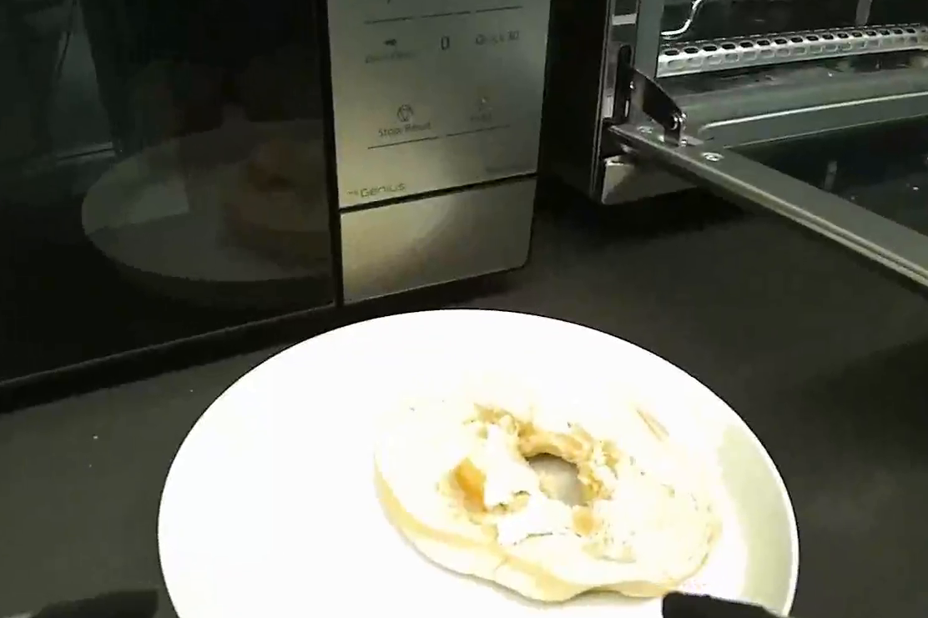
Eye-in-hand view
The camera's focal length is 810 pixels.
**Do you know how wide the bagel at 471,485 is? Report lengths in inches. Answer in JSON.**
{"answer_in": 4.0}

**Need depth of the bagel at 471,485 from the camera. Report lengths in inches. Answer in JSON.**
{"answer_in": 9.1}

